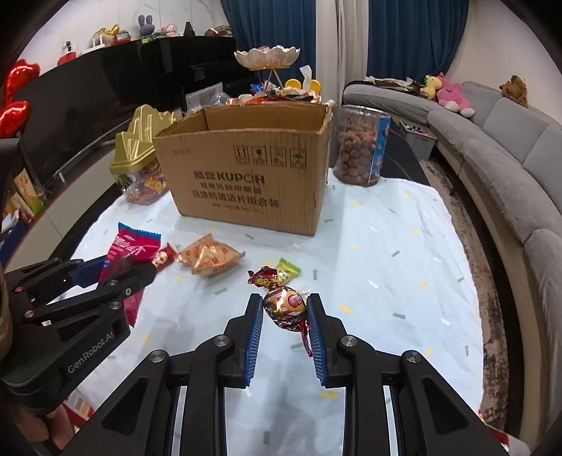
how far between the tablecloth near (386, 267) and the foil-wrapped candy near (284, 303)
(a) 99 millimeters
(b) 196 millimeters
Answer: (b) 196 millimeters
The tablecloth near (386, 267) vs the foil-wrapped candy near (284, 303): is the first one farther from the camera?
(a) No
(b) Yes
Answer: (b) Yes
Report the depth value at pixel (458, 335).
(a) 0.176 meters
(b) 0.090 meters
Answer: (a) 0.176 meters
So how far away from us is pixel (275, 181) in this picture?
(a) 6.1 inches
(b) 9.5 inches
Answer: (b) 9.5 inches
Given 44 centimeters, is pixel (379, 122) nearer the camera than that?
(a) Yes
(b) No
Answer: (a) Yes
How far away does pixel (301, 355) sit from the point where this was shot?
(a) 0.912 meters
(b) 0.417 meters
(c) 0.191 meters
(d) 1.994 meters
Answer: (c) 0.191 meters
